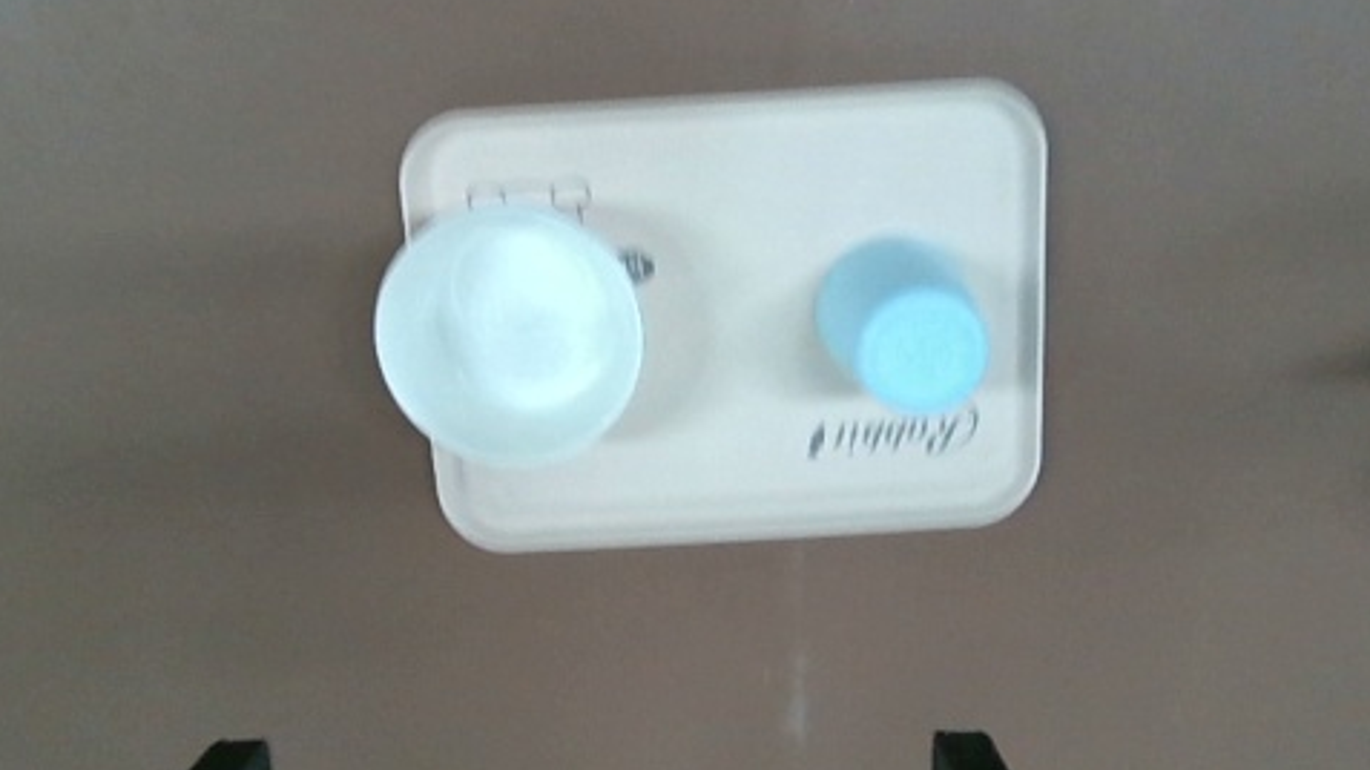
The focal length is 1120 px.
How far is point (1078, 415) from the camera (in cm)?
56.3
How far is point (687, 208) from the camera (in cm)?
53.6
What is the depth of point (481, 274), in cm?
52.6
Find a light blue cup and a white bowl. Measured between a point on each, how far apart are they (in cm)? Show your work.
Light blue cup: at (894, 308), depth ≈ 44.6 cm
White bowl: at (506, 305), depth ≈ 53.3 cm
Gap across the image ≈ 16.8 cm
Depth gap = 53.3 - 44.6 = 8.7 cm
Total distance = √(gap across the image² + depth gap²) = √(16.8² + 8.7²) = 18.9 cm
